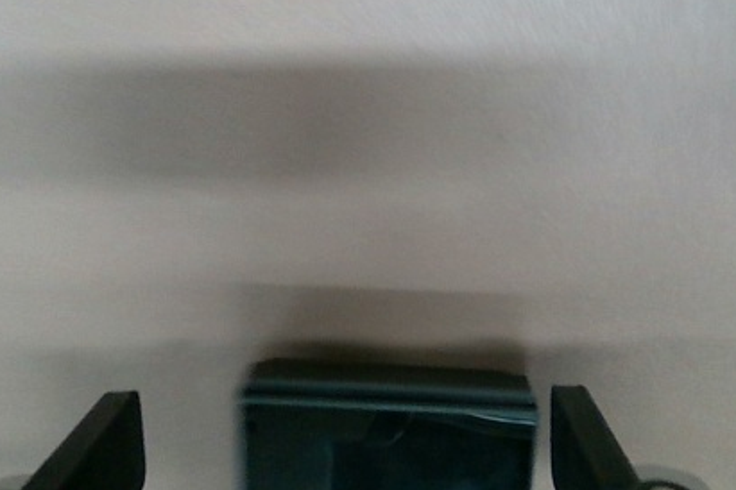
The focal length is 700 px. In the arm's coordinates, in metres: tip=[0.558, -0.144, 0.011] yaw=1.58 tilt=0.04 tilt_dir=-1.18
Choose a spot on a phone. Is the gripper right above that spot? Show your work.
Phone: at (389, 471)
Spot straight below the gripper: (347, 401)
Error right in the picture: about 0.010 m
Error up in the picture: about -0.018 m
Picture right, in the arm's axes = (cos(yaw), sin(yaw)) = (cos(1.58), sin(1.58)) = (-0.009, 1.000)
Picture up, in the arm's axes = (-sin(yaw), cos(yaw)) = (-1.000, -0.009)
Move = error right * picture right + error up * picture up = 0.010 * (-0.009, 1.000) + (-0.018) * (-1.000, -0.009) = (0.018, 0.010) m
New position = tip + move = (0.558, -0.144) + (0.018, 0.010) = (0.576, -0.134) m
Distance to move = sqrt(0.018^2 + 0.010^2) = 0.021 m
Lined up (within 0.02 m)? 0.021 >= 0.02, so no
